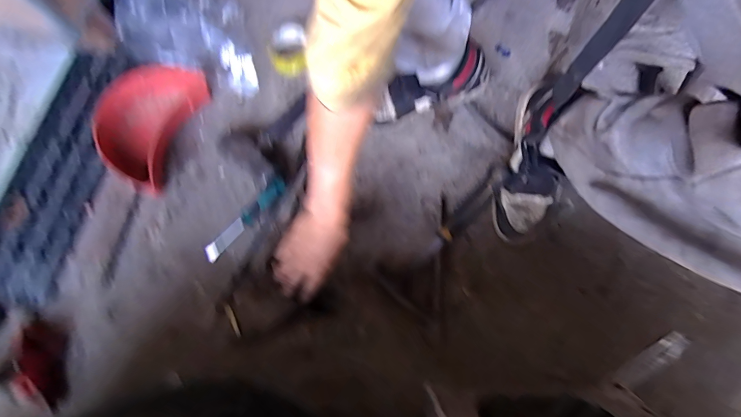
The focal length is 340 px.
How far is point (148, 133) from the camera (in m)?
0.578
